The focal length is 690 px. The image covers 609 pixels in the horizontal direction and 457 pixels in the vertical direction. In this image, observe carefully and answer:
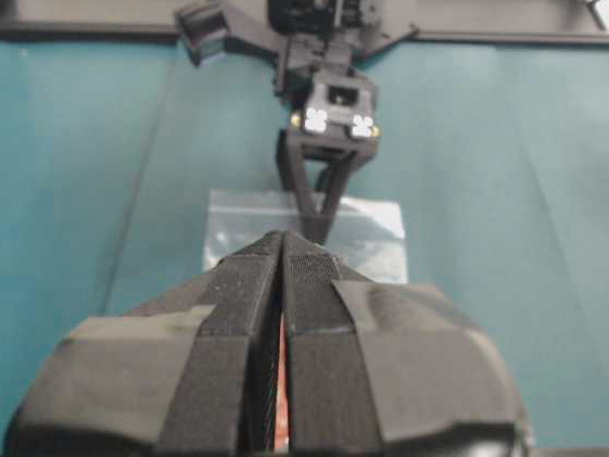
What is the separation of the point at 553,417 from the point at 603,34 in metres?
0.454

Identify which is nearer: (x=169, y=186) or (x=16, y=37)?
(x=169, y=186)

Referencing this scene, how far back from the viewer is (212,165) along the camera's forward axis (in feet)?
1.823

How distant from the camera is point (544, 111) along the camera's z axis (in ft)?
2.033

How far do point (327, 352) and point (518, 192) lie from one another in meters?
0.489

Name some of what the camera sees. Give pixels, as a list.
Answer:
- bag [239, 217]

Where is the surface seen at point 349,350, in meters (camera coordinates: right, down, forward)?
(0.005, 0.014, 0.079)

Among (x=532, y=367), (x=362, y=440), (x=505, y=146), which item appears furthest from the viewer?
(x=505, y=146)

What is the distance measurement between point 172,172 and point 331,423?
499 millimetres

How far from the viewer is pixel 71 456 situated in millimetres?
62

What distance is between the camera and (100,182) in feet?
1.795

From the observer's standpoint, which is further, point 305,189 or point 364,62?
point 364,62

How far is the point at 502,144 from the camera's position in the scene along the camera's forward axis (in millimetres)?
582

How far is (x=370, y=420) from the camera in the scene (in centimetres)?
6.6

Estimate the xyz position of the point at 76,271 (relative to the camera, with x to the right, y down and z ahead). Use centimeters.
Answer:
(-15.8, 3.0, 47.8)

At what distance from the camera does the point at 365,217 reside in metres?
0.488

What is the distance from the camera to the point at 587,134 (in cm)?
59.5

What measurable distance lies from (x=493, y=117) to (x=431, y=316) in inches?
21.90
